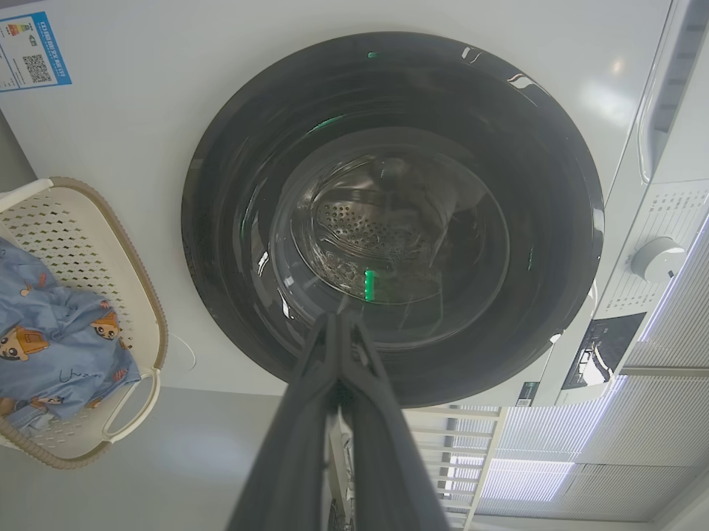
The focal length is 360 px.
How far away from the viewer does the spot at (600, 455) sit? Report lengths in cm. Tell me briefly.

Somewhere near 221.8 cm.

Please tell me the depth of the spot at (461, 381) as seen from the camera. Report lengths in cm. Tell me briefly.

Somewhere near 49.4 cm.

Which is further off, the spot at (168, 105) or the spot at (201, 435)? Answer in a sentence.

The spot at (201, 435) is farther.

